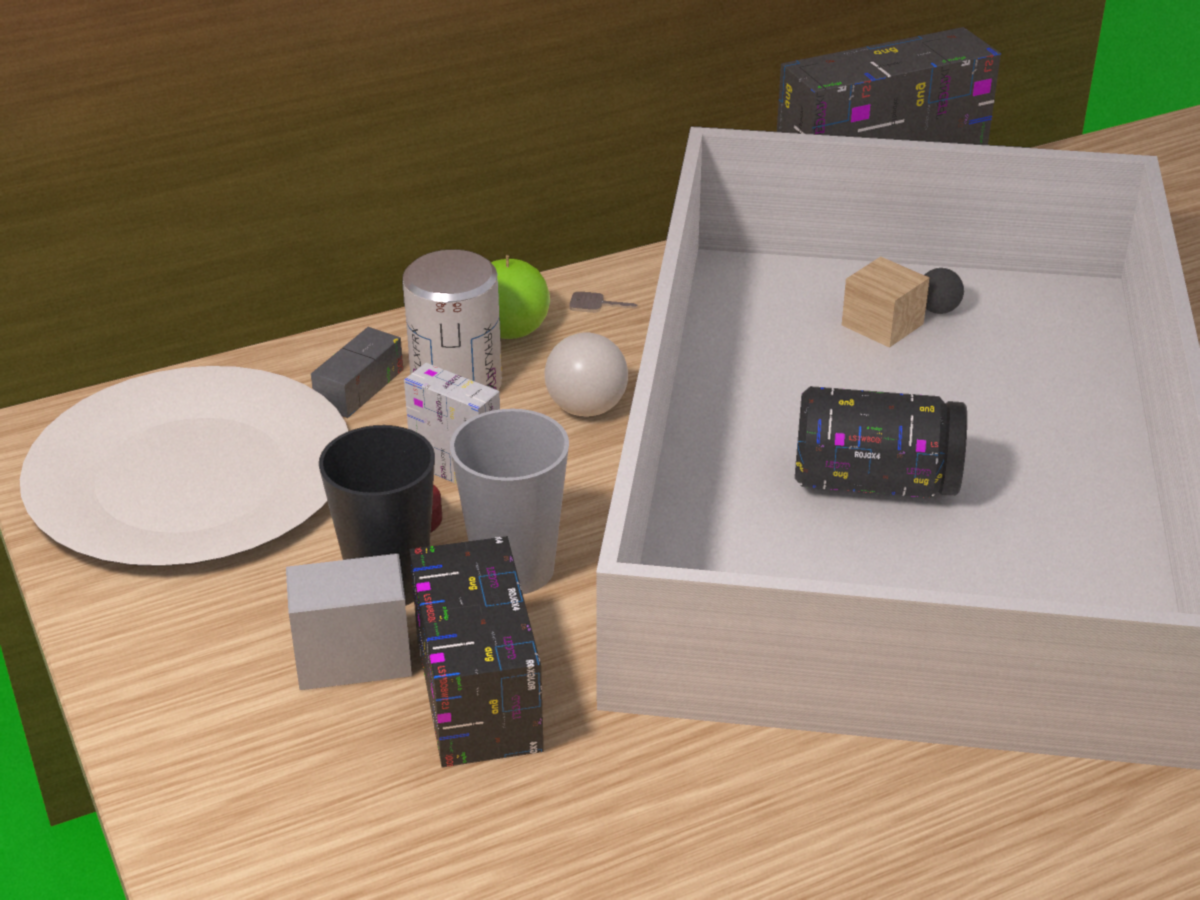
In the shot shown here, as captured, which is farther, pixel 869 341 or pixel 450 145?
pixel 450 145

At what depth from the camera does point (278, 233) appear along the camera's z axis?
183.8 cm

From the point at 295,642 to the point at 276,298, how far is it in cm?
76.7

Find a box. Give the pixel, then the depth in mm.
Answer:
(359,370), 1446 mm

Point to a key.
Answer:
(593, 302)

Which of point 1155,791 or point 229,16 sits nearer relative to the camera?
point 1155,791

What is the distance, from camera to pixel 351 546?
1235 millimetres

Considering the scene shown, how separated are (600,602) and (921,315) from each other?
0.54 metres

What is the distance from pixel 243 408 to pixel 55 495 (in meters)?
0.17

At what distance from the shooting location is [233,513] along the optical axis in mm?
1350

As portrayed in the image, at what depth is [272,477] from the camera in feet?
4.54

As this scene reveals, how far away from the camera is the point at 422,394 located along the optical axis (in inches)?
53.14

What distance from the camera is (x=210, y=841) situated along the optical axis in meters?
1.10

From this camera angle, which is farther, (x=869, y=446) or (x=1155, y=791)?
(x=869, y=446)

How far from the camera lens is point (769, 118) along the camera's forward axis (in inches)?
80.20

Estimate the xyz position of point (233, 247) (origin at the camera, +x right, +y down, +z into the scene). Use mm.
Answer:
(-369, -204, 1824)

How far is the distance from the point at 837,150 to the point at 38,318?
792 millimetres

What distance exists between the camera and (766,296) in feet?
5.22

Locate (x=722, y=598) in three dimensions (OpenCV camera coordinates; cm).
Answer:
(7.6, 9.2, 111.8)
